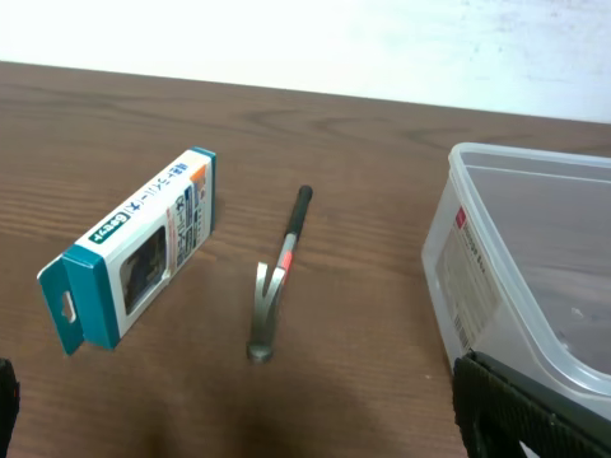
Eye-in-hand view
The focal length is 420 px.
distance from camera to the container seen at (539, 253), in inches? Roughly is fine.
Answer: 13 inches
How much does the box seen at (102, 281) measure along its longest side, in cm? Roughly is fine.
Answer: 14 centimeters
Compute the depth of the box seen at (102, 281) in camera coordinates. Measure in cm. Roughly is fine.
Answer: 22 centimeters
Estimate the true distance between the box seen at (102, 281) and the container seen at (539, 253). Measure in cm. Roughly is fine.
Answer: 34 centimeters
